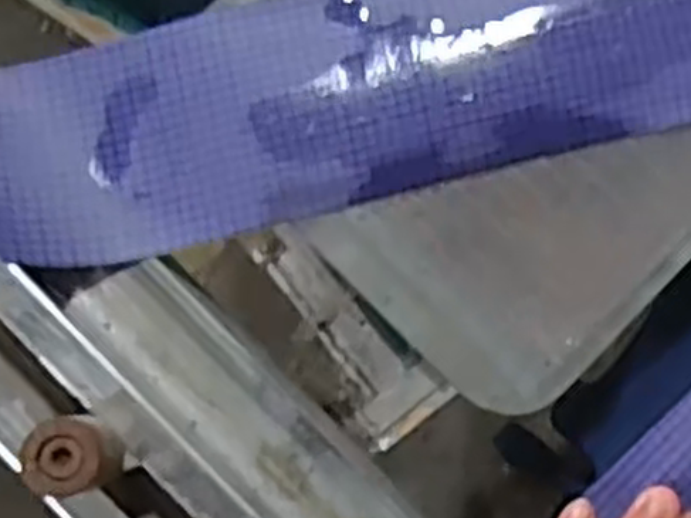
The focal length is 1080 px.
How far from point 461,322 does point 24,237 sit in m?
0.15

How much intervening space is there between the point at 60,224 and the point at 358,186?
104 millimetres

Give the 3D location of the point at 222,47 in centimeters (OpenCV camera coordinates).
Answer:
(-4.4, -7.8, 40.7)

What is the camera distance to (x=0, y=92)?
409 millimetres

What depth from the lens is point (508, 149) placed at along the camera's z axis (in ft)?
1.30

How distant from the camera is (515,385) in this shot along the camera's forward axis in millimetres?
389

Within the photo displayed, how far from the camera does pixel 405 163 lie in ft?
1.30

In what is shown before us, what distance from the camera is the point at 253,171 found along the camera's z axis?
40.2 cm

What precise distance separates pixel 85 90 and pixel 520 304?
177 mm

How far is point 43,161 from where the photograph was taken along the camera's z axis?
0.40m

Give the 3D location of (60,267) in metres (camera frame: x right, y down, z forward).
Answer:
(-0.096, 0.003, 0.395)

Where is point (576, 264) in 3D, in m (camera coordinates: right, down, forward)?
(0.086, 0.002, 0.393)

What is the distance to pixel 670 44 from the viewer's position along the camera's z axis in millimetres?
394

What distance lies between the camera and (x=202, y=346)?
398 millimetres

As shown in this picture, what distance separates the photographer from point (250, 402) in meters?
0.40
